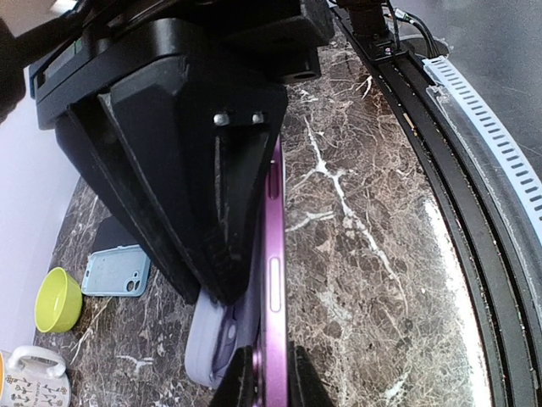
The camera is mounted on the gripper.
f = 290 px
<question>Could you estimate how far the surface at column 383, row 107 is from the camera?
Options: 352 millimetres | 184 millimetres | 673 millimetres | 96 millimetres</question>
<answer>352 millimetres</answer>
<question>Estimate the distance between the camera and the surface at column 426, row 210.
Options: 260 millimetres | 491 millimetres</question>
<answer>260 millimetres</answer>
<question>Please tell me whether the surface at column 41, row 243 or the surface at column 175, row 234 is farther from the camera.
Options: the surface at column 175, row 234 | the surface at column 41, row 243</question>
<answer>the surface at column 41, row 243</answer>
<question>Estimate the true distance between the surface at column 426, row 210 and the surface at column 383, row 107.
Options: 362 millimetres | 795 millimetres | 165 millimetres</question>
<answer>165 millimetres</answer>
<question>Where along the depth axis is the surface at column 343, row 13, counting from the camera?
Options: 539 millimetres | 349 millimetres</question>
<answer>539 millimetres</answer>
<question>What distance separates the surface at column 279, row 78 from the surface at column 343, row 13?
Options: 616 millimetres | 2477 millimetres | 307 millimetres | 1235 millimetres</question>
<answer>616 millimetres</answer>
